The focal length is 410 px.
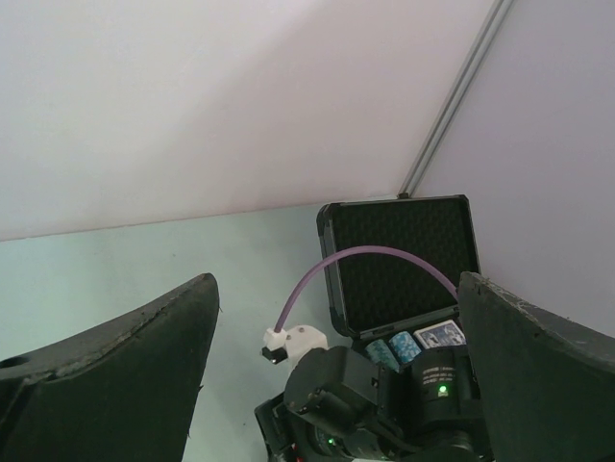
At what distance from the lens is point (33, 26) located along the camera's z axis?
50.6 cm

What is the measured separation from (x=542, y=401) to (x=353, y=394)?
0.25 metres

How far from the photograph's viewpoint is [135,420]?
9.3cm

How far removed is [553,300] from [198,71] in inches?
31.49

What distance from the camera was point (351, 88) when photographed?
0.79 m

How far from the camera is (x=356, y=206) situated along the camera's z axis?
2.187 feet

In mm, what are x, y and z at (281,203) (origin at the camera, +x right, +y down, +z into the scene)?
(-56, -60, 914)

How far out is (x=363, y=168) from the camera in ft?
3.17

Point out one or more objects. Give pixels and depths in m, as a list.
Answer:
- blue card deck (440,334): 0.674 m
- case lid (403,223): 0.713 m

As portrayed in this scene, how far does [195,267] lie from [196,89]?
288 mm

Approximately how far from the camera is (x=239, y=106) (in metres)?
0.70

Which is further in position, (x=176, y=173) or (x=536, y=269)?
(x=536, y=269)

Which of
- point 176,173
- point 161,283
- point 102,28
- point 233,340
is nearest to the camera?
point 102,28

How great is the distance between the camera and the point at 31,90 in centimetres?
55.0

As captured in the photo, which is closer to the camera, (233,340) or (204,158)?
(233,340)

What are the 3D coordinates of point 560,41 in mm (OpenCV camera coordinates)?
(477, -356, 736)

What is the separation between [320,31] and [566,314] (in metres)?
0.72

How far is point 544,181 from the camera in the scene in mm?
802
